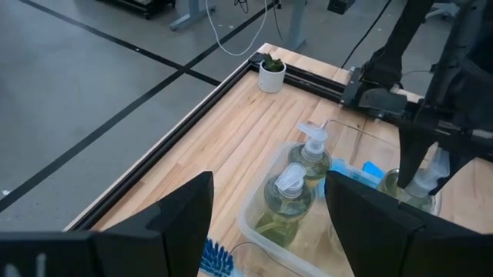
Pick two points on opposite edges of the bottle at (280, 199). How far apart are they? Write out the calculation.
Real size ≈ 5.6 cm
Opposite edges: (264, 191), (305, 213)
Apparent size = √((305 − 264)² + (213 − 191)²) = 47 px
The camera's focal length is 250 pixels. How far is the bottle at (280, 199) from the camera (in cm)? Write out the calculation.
Depth = focal length × real size ÷ apparent size = 250 × 5.6 ÷ 47 = 29.8 cm
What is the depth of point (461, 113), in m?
0.25
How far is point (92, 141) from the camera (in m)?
1.65
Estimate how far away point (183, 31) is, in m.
2.69
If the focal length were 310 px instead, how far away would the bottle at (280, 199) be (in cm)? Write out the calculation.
Depth = focal length × real size ÷ apparent size = 310 × 5.6 ÷ 47 = 36.9 cm
